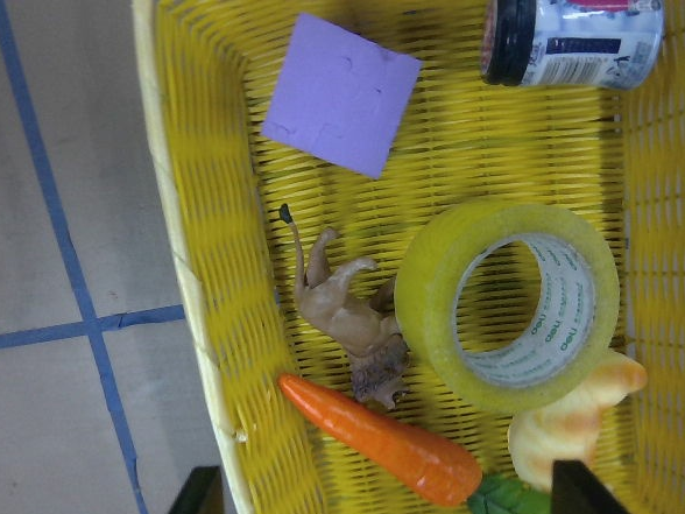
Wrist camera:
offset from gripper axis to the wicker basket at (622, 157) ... Right: 14.7 cm / up: 11.3 cm.
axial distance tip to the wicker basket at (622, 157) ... 16.4 cm.
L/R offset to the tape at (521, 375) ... Right: 8.1 cm.
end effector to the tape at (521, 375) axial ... 12.8 cm.
